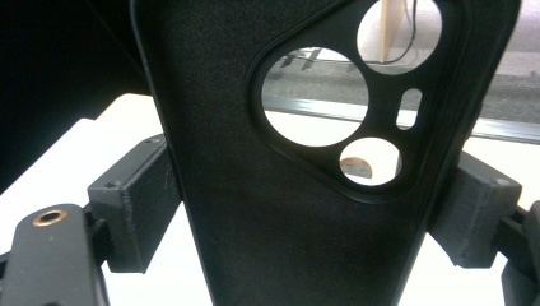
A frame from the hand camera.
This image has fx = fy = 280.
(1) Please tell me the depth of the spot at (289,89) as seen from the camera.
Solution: Approximately 1.447 m.
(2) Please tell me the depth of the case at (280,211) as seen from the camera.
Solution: Approximately 0.081 m.
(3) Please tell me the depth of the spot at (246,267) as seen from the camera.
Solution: Approximately 0.096 m.
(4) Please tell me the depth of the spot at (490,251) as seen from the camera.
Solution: Approximately 0.069 m.
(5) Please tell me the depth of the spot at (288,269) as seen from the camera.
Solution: Approximately 0.094 m.
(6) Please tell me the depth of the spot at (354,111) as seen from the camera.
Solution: Approximately 1.231 m.
